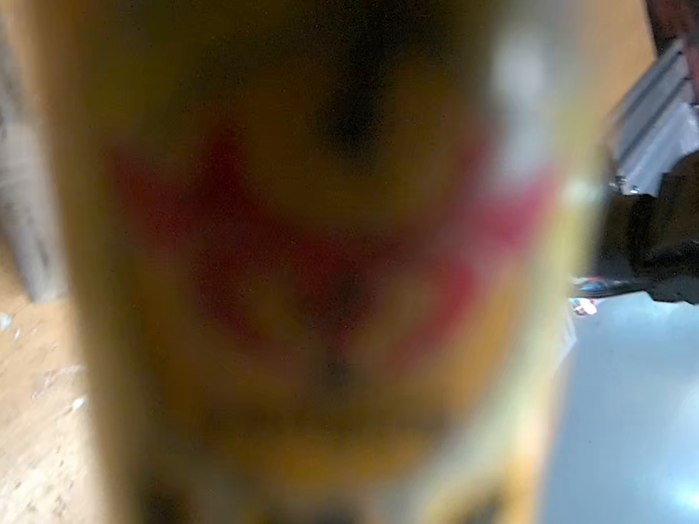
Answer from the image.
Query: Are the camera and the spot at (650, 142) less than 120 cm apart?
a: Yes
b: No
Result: a
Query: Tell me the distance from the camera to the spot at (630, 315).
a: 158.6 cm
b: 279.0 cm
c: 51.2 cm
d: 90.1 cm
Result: c
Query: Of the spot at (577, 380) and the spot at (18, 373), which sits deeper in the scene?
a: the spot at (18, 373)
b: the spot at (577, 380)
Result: b
